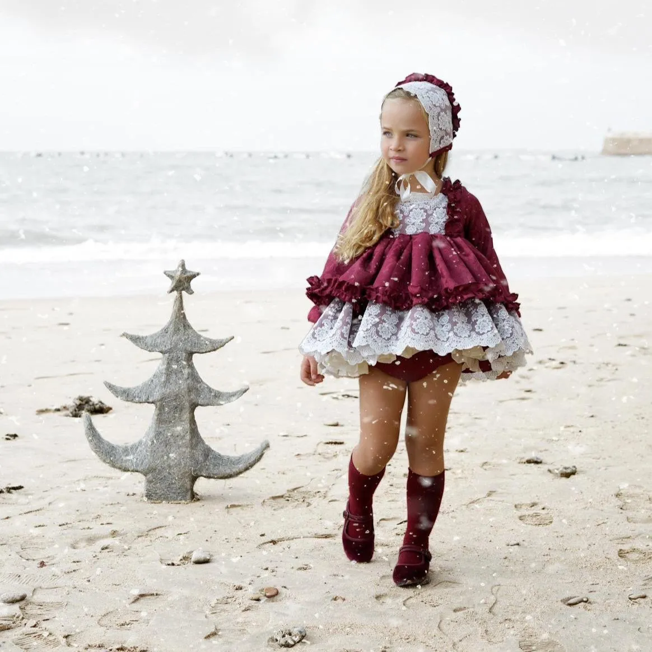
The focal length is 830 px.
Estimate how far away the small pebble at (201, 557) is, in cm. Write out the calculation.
Endpoints: (190, 557), (211, 557)
True size: about 7.5 cm
Size in the image = 211 - 190 = 21 px
Distance = focal length * true size / size in the image = 830 * 7.5 / 21 = 296.4 cm
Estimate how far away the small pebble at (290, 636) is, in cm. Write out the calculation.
Endpoints: (269, 639), (306, 635)
True size: about 11.1 cm
Size in the image = sqrt((306 - 269)^2 + (639 - 635)^2) = 37 px
Distance = focal length * true size / size in the image = 830 * 11.1 / 37 = 249.0 cm
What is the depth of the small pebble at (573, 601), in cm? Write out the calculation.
Endpoints: (561, 602), (589, 599)
True size: about 9.1 cm
Size in the image = sqrt((589 - 561)^2 + (602 - 599)^2) = 28 px
Distance = focal length * true size / size in the image = 830 * 9.1 / 28 = 269.8 cm
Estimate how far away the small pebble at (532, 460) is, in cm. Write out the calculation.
Endpoints: (522, 460), (543, 461)
True size: about 10.4 cm
Size in the image = sqrt((543 - 522)^2 + (461 - 460)^2) = 21 px
Distance = focal length * true size / size in the image = 830 * 10.4 / 21 = 411.0 cm
